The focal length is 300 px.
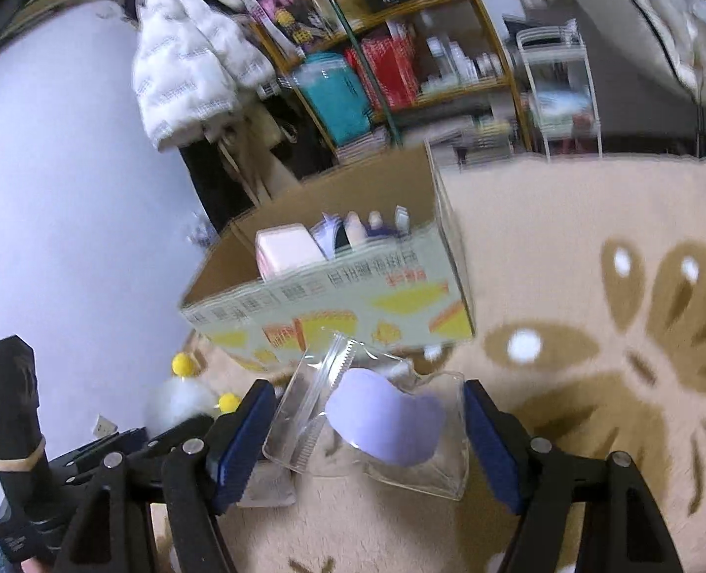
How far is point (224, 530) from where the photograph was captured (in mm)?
202

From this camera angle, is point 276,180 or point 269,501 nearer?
point 269,501

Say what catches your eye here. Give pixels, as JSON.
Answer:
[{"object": "clear packet", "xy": [368, 421]}]

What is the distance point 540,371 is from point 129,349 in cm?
128.7

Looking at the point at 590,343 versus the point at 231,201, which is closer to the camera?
the point at 590,343

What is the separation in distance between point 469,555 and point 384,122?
112.4 cm

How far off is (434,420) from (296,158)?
1199 mm

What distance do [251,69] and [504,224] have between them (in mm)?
937

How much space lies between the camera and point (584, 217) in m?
0.246

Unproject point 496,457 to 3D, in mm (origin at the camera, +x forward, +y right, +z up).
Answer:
(72, 42, -50)

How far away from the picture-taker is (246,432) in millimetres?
84

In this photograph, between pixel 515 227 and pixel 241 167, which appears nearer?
pixel 515 227

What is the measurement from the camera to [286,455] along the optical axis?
0.109m

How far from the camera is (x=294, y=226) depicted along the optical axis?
34.3cm

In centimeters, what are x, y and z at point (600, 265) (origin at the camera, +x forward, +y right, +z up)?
(20.4, 21.8, 2.3)

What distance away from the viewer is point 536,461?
0.203ft

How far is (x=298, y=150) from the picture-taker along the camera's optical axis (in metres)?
1.130

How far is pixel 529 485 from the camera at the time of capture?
0.055 m
